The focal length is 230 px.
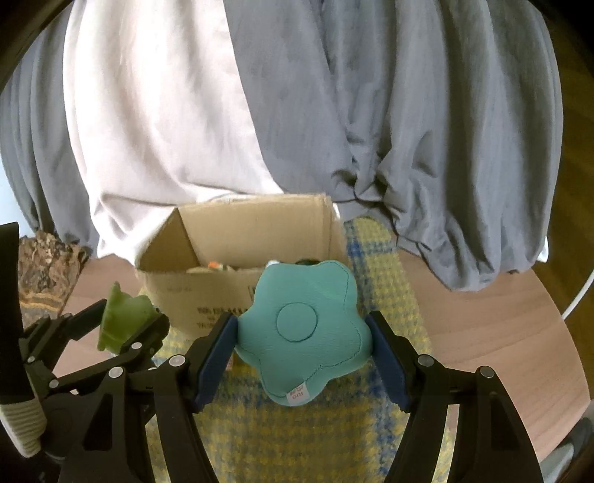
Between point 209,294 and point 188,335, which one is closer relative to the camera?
point 209,294

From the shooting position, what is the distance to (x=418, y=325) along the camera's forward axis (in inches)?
11.92

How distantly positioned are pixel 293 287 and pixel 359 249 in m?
0.352

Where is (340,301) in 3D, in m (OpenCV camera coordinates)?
(0.021, 0.023, 0.112)

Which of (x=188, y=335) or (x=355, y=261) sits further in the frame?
(x=355, y=261)

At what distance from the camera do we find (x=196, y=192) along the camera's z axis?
1.606ft

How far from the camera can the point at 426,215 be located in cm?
39.8

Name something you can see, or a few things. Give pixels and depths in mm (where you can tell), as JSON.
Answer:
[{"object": "box", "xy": [208, 290], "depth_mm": 220}, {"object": "teal star-shaped plush", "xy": [304, 327], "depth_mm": 106}, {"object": "round wooden table", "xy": [501, 334]}]

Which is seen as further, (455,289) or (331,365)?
(455,289)

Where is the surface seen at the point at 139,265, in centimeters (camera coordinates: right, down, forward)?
(-18.4, 1.3, 21.8)

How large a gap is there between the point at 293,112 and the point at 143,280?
34.2 centimetres

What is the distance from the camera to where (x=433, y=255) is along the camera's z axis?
39.2 centimetres

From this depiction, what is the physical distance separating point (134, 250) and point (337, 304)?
49.1 centimetres

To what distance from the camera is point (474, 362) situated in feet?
0.788

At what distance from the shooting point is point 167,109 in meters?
0.313

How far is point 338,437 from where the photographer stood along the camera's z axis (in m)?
0.197

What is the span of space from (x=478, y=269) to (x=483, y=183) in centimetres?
15.6

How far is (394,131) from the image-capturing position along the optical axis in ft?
0.976
